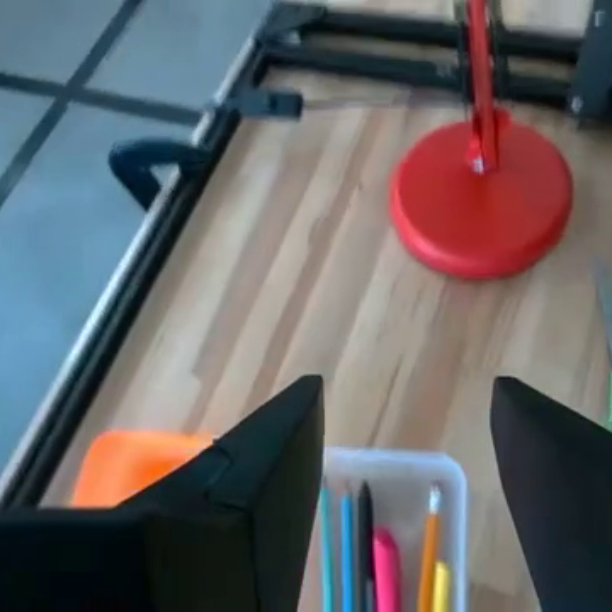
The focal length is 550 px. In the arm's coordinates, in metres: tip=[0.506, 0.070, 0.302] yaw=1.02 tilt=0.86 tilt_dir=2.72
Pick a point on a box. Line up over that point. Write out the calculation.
Box: pixel (391, 543)
Where the gripper would land: (452, 551)
Gap right in the picture ≈ -0.039 m
Gap up in the picture ≈ 0.005 m
Picture right, in the arm's axes = (cos(yaw), sin(yaw)) = (cos(1.02), sin(1.02)) = (0.523, 0.852)
Picture up, in the arm's axes = (-sin(yaw), cos(yaw)) = (-0.852, 0.523)
Move = gap right · picture right + gap up · picture up = -0.039 · (0.523, 0.852) + 0.005 · (-0.852, 0.523) = (-0.025, -0.031) m
Goal = tip + move = (0.506, 0.070) + (-0.025, -0.031) = (0.481, 0.039) m
Length of the move = √((-0.025)² + (-0.031)²) = 0.040 m
Lined up before the move (within 0.02 m)? 0.040 ≥ 0.02, so no
